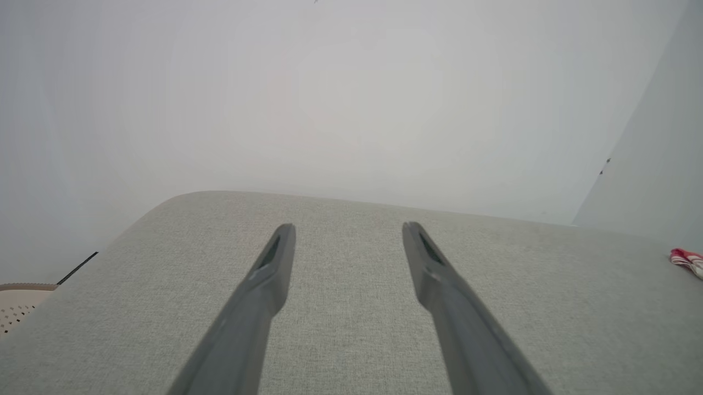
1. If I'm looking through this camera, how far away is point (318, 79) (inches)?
Approx. 22.7 in.
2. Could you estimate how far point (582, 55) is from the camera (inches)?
Approx. 22.1 in.
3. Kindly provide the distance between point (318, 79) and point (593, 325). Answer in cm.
Approx. 58.8 cm.
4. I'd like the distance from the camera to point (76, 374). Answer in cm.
Approx. 20.1 cm.
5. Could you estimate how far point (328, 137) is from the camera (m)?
Approx. 0.635 m.
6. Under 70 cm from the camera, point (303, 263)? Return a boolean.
True
